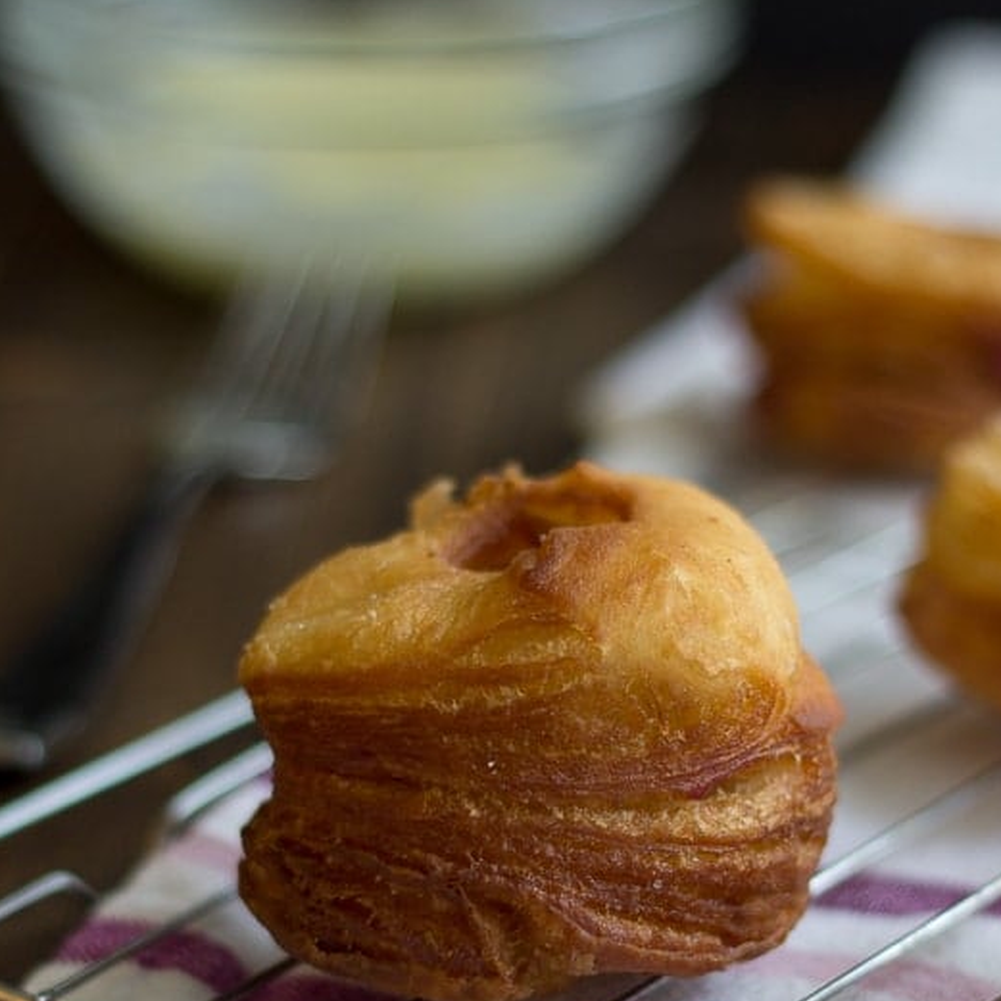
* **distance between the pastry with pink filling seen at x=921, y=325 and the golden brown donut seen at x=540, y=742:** 0.179 meters
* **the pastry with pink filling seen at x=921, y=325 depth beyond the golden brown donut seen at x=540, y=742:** 0.154 meters
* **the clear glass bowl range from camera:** 0.664 meters
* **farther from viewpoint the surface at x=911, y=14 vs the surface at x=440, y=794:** The surface at x=911, y=14
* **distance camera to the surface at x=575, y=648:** 0.462 meters
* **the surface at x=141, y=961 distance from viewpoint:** 0.492 meters
